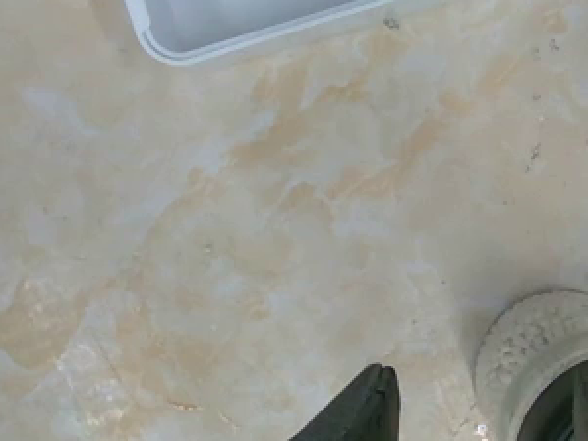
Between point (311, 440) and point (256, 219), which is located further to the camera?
point (256, 219)

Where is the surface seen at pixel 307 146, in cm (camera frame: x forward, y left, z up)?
(31.1, -0.6, 2.6)

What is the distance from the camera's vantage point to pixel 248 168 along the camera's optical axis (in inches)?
12.37

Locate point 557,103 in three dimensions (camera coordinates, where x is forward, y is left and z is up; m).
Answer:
(0.302, -0.096, 0.043)

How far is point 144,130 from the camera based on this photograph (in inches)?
12.43

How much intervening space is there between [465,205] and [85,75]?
0.454 ft

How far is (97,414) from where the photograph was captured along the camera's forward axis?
329 mm

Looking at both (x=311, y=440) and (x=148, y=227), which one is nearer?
(x=311, y=440)

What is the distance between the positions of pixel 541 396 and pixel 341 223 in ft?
0.373

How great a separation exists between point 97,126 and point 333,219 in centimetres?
8.6

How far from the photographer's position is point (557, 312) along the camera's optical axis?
284mm

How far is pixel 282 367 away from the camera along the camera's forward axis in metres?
0.322

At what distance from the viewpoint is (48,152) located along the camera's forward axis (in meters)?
0.319

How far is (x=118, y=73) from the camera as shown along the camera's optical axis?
0.314m

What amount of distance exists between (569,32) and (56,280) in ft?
0.667

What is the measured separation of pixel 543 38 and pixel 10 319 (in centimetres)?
21.5

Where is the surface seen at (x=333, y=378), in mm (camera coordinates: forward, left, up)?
(321, -15, -59)

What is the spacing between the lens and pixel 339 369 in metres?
0.320

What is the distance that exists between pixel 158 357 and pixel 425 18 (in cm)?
15.6

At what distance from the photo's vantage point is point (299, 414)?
1.061 feet

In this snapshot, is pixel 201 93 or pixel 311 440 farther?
pixel 201 93
